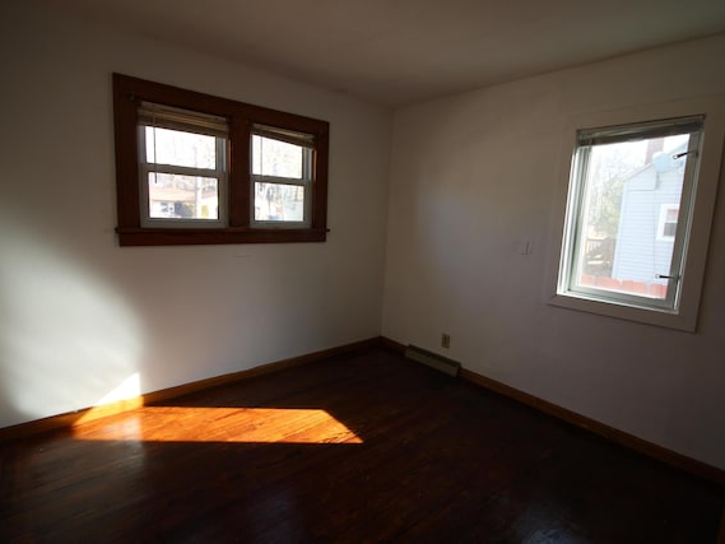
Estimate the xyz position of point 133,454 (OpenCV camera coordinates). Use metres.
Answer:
(-1.31, 1.04, 2.24)

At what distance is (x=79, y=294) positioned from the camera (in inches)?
97.4

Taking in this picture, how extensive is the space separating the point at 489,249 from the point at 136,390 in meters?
2.88

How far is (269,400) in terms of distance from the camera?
2.94 m

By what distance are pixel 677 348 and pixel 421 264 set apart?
2087 millimetres

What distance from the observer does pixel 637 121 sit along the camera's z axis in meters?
2.37

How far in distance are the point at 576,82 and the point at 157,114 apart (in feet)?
9.37

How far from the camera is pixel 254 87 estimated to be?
9.95 feet

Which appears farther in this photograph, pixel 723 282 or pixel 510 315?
pixel 510 315

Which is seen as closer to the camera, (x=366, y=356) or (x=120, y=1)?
(x=120, y=1)

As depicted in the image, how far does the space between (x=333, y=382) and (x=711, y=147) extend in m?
2.96

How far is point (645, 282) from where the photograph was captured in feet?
8.10

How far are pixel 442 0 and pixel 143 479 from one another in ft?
9.46

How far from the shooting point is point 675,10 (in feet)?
6.18

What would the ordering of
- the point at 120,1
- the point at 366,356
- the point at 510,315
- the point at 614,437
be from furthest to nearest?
the point at 366,356
the point at 510,315
the point at 614,437
the point at 120,1

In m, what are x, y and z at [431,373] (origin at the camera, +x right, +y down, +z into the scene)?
(0.63, 0.93, 3.54)

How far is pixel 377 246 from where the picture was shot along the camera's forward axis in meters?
4.12

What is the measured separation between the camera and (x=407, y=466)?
221 centimetres

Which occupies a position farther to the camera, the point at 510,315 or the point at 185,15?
the point at 510,315

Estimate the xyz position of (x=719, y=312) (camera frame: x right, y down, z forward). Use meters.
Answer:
(2.00, 0.23, 2.15)

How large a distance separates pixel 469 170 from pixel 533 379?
5.89 ft

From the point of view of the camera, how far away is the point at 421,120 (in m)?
3.73

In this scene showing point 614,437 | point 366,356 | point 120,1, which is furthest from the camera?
point 366,356
